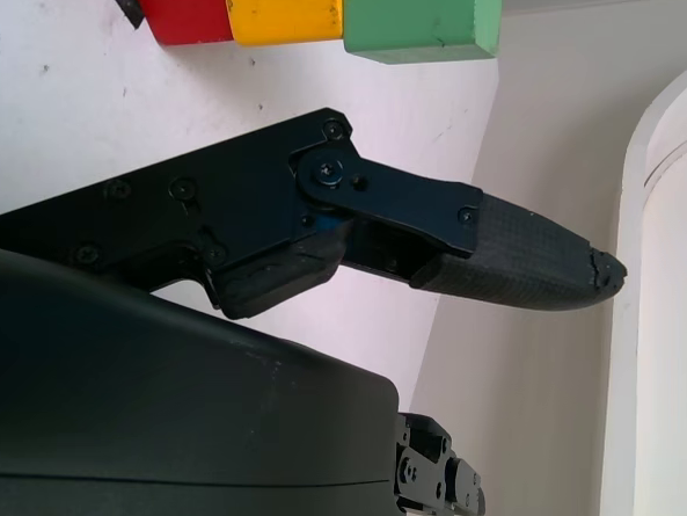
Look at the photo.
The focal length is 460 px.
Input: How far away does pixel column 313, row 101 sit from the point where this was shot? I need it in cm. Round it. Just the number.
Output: 35
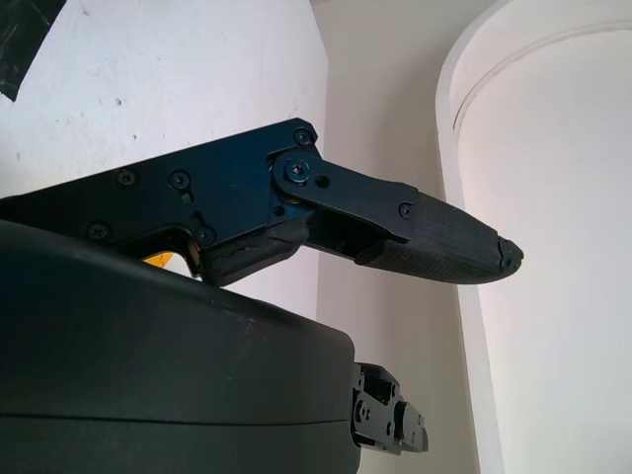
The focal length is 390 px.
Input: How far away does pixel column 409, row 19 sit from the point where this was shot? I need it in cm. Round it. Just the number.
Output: 100
